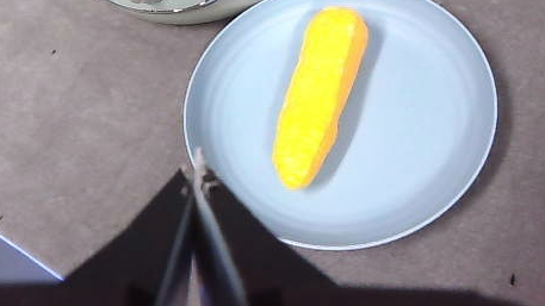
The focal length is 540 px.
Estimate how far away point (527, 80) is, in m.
0.345
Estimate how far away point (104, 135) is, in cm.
42.9
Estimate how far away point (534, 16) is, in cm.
36.5
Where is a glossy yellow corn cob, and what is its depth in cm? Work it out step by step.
Position in the image: (335, 39)
Opposite edges: (287, 186), (345, 8)
Size in pixels = sqrt((345 - 287)^2 + (186 - 8)^2) = 187 px
Physical size: about 12.8 cm
Distance = focal length * physical size / size in pixels = 540 * 12.8 / 187 = 37.0 cm
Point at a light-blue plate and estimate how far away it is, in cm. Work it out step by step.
Position in the image: (417, 120)
Opposite edges: (241, 15), (452, 204)
Size in pixels = sqrt((452 - 241)^2 + (204 - 15)^2) = 283 px
Physical size: about 19.6 cm
Distance = focal length * physical size / size in pixels = 540 * 19.6 / 283 = 37.4 cm
